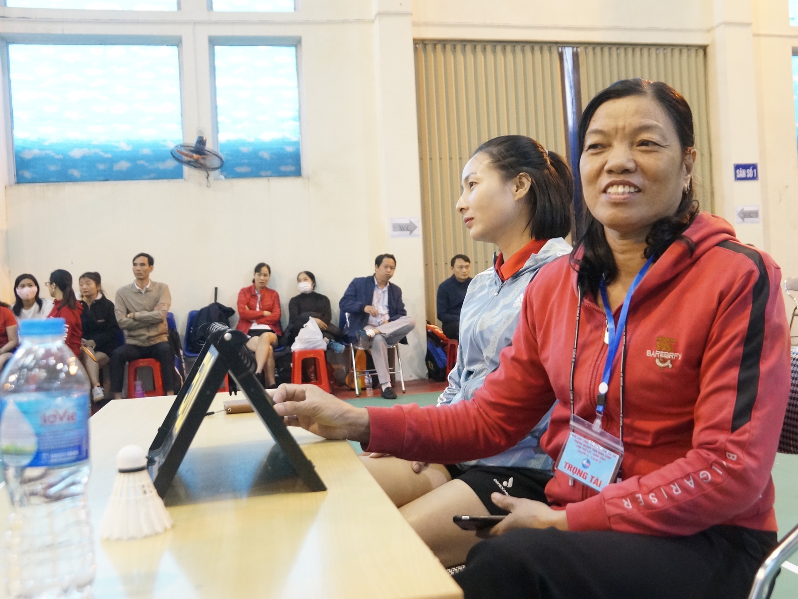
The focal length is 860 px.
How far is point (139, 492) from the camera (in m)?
0.744
